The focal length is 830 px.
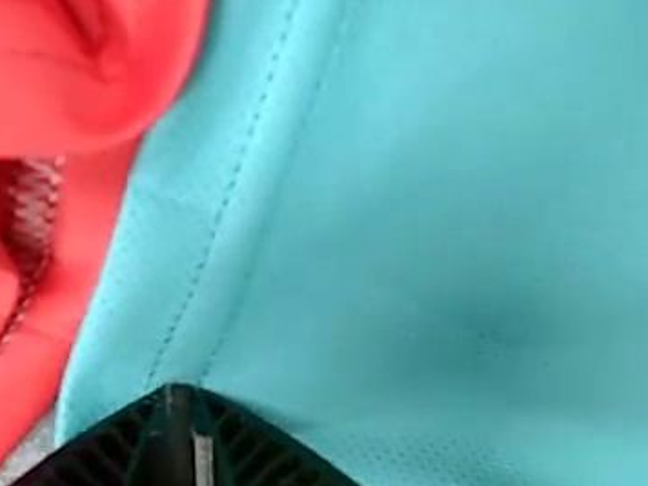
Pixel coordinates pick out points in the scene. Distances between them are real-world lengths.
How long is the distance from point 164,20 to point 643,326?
0.257 feet

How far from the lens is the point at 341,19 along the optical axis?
99mm

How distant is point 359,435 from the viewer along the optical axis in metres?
0.127

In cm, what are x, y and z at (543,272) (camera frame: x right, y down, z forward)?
(3.0, 0.4, 11.8)

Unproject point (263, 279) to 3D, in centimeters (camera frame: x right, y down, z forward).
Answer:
(-0.9, 0.5, 11.6)

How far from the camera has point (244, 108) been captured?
3.94 inches

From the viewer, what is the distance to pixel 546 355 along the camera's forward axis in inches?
4.88

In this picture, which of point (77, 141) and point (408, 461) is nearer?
point (77, 141)

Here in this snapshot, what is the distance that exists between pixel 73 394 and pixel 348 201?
0.047 metres

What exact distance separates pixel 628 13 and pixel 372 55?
0.030 m

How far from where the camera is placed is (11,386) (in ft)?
0.359

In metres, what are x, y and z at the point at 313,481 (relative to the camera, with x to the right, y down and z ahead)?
(-0.001, 0.029, 0.101)

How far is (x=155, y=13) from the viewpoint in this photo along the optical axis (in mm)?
90

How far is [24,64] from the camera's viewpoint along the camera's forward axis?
0.276 ft

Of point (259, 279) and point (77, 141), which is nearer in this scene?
point (77, 141)

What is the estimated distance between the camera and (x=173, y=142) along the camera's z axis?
100 millimetres

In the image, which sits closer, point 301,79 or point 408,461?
point 301,79

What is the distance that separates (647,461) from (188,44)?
3.61 inches

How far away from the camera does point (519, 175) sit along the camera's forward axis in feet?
0.369

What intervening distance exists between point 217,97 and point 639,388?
0.075 metres

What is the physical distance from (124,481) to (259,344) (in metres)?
0.031
